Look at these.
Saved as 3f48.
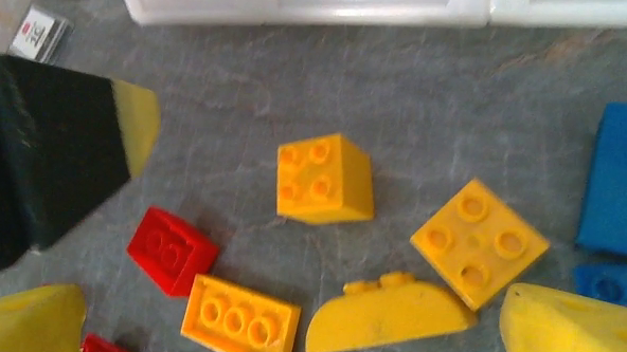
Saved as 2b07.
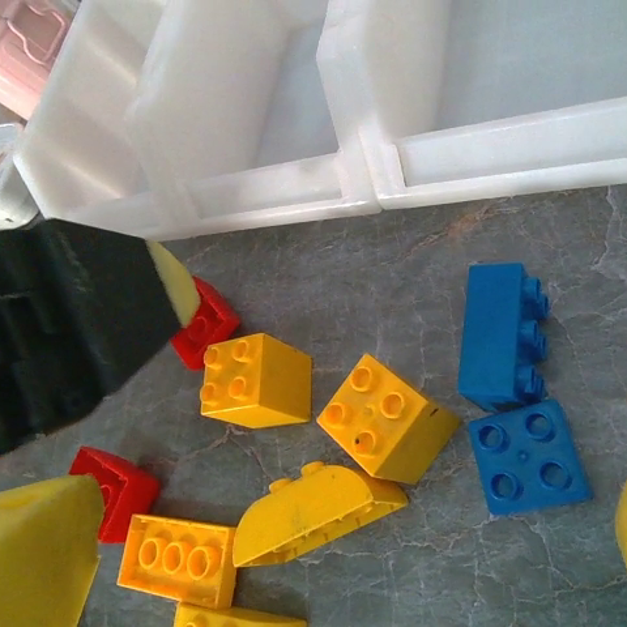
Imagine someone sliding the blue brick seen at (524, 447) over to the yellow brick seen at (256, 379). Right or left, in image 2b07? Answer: left
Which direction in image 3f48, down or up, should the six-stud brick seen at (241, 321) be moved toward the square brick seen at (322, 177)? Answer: up
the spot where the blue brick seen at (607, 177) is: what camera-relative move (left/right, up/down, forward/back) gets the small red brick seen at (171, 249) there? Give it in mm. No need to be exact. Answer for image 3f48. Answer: 170 millimetres right, 48 millimetres up, 102 millimetres back
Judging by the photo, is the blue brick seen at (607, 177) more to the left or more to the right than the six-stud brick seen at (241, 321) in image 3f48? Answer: right
